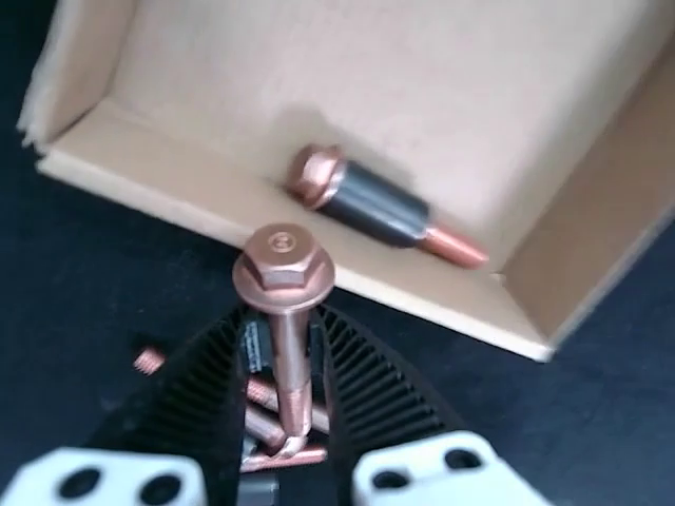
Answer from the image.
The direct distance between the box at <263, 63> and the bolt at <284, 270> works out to 6.8 cm.
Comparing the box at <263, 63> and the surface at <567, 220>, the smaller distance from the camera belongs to the box at <263, 63>.
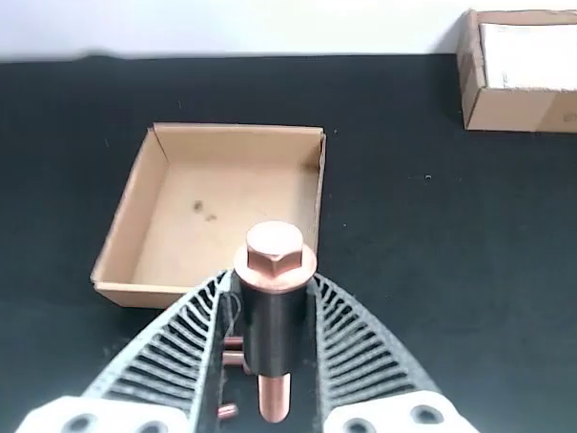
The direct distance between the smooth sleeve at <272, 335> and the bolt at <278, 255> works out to 2.6 cm.
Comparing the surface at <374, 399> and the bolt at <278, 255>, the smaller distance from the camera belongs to the surface at <374, 399>.
